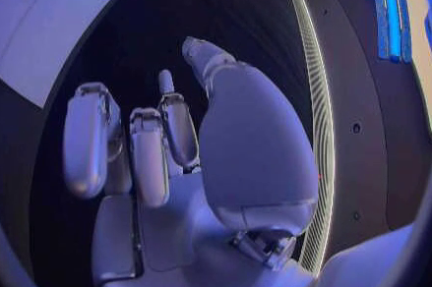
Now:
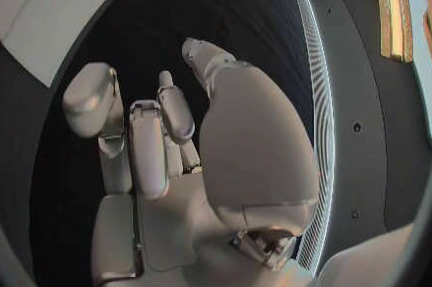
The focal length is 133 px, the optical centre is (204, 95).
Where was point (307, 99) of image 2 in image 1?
[305, 102]
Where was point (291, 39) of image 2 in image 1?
[288, 42]
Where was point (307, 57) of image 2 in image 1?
[304, 60]
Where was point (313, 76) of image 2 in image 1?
[311, 78]
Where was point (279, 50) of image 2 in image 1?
[276, 54]
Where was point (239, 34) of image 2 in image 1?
[235, 40]
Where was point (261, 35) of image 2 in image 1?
[257, 40]
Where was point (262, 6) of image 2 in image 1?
[258, 10]
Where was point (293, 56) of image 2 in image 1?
[290, 59]
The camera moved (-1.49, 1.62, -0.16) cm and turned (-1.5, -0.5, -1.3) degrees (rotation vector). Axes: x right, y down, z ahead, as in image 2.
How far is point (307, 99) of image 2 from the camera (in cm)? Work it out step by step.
Match in image 1: (305, 102)
Lens distortion: too large to triangulate
Estimated depth ≈ 119.8 cm
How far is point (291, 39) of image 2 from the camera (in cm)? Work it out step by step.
Match in image 1: (288, 42)
Lens distortion: too large to triangulate
Estimated depth ≈ 127.3 cm
